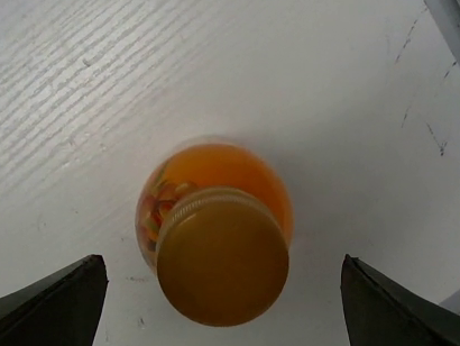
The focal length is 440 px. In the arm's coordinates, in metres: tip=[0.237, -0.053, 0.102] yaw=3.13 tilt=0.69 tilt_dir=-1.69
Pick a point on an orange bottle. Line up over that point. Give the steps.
Orange bottle: pixel (217, 237)
Where the gripper would land: (222, 267)
Error right in the image ~ -0.002 m
Error up in the image ~ 0.013 m
Image right, in the arm's axes = (cos(yaw), sin(yaw)) = (cos(3.13), sin(3.13)) = (-1.000, 0.012)
Image up, in the arm's axes = (-sin(yaw), cos(yaw)) = (-0.012, -1.000)
Move = error right * image right + error up * image up = -0.002 * (-1.000, 0.012) + 0.013 * (-0.012, -1.000) = (0.002, -0.013) m
New position = tip + move = (0.237, -0.053) + (0.002, -0.013) = (0.239, -0.066) m
Length of the move = sqrt(0.002**2 + (-0.013)**2) = 0.013 m
Already lined up (within 0.02 m)? 0.013 < 0.02, so yes
